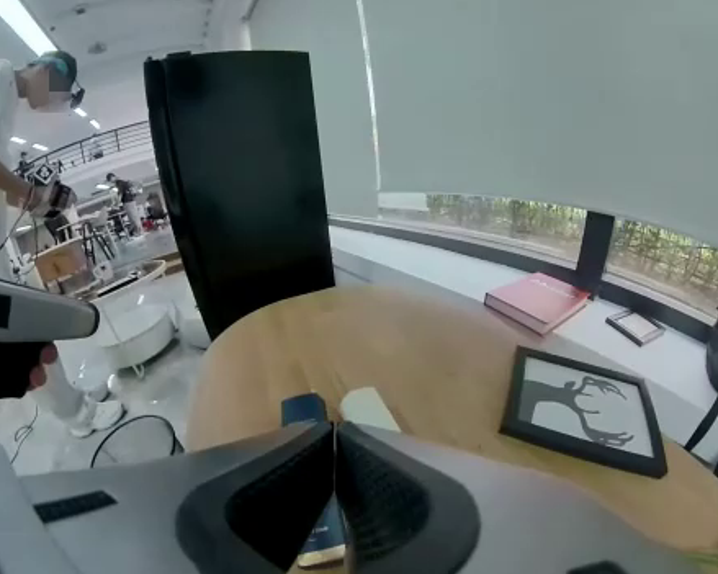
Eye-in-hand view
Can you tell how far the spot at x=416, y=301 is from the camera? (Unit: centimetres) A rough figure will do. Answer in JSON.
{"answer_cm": 50}
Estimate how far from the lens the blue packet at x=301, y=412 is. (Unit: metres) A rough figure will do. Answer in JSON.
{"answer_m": 0.23}
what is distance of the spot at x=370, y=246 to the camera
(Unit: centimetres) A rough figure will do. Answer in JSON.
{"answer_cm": 114}
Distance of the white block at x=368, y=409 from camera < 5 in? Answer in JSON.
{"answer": false}
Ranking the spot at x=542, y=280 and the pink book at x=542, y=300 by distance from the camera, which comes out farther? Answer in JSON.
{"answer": "spot at x=542, y=280"}
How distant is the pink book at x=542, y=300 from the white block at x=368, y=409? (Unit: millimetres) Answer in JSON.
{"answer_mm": 541}
